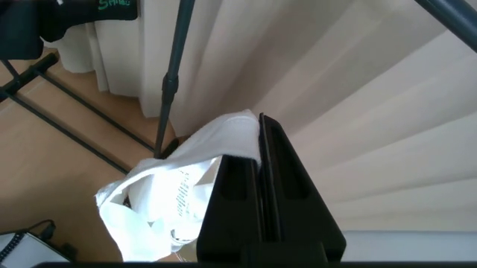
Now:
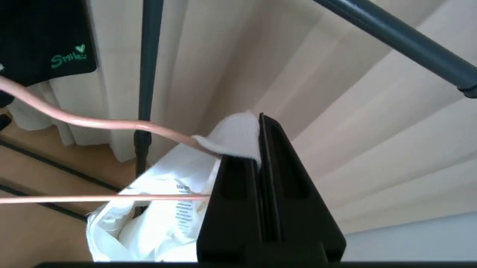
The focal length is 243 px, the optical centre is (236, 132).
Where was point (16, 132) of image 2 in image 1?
[61, 71]
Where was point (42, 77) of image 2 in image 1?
[90, 18]
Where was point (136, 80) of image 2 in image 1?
[172, 36]
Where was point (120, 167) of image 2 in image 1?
[145, 121]
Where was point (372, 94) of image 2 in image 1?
[403, 84]
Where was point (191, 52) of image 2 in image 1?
[229, 13]
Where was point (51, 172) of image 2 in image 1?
[85, 113]
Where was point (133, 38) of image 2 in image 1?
out of view
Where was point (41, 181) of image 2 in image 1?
[76, 119]
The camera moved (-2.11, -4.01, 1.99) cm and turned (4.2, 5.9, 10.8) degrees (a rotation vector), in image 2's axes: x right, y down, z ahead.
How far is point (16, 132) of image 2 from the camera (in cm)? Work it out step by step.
Same point in image 1: (61, 71)
Lens distortion: small
Without the rotation = (61, 71) rotated by (-4.2, -5.9, -10.8) degrees = (15, 124)
Disparity in y = 124 − 132 = -8 px, too small to triangulate
Depth ≈ 114.0 cm
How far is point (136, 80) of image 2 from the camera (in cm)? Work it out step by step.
Same point in image 1: (172, 36)
Lens distortion: small
Without the rotation = (172, 36) rotated by (-4.2, -5.9, -10.8) degrees = (131, 69)
Disparity in y = 69 − 80 = -11 px
Pixels from centre = 69 − 132 = -63 px
Depth = (focal length × move down − pixels from centre × move ahead) ÷ disparity = (243 × (-4.01) − (-63) × 1.99) ÷ (-11) = (-974.43 − (-125.37)) ÷ (-11) = -849.06 ÷ (-11) = 77.2 cm
